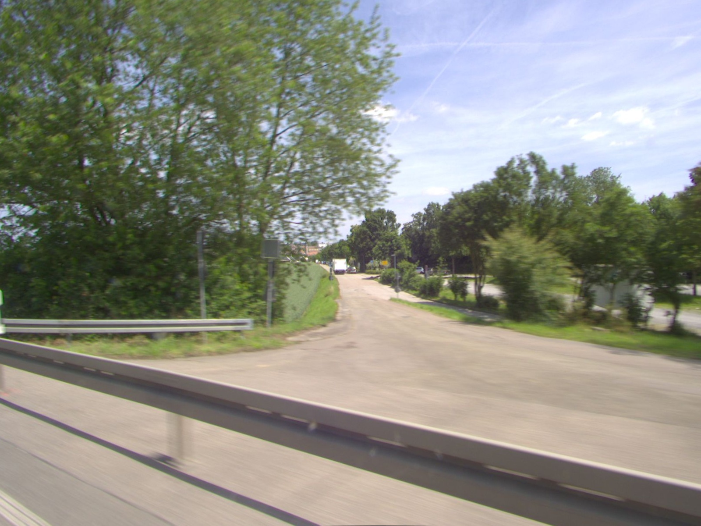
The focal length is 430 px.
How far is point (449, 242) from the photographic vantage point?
109 ft

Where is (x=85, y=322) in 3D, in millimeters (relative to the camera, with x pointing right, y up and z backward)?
(-6429, -1395, -10862)

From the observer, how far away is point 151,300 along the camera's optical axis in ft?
42.1

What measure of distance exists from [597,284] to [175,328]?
2528 centimetres

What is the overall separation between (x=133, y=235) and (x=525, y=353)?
487 inches

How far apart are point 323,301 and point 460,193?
15878 mm

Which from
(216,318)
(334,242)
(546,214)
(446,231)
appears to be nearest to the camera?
(216,318)

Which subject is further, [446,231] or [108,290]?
[446,231]

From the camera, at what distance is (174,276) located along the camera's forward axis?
1598 centimetres

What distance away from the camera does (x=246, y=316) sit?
1479 centimetres

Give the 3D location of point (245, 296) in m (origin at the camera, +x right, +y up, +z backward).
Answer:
(-3.57, -1.09, -14.97)

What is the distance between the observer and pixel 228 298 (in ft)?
45.2

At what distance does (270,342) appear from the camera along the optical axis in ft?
39.7

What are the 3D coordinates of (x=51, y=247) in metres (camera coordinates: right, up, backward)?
(-8.20, 0.41, -12.39)

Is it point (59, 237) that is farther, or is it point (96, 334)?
point (59, 237)

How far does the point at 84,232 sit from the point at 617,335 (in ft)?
52.4

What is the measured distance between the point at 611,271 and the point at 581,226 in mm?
5070

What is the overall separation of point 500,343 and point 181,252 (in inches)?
407

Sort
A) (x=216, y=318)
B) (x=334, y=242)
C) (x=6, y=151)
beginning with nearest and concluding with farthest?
(x=6, y=151)
(x=216, y=318)
(x=334, y=242)

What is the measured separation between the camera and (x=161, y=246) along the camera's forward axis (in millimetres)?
13230

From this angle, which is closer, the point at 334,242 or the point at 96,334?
the point at 96,334

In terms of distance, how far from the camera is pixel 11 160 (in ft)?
37.7

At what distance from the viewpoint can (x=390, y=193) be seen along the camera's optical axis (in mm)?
18975
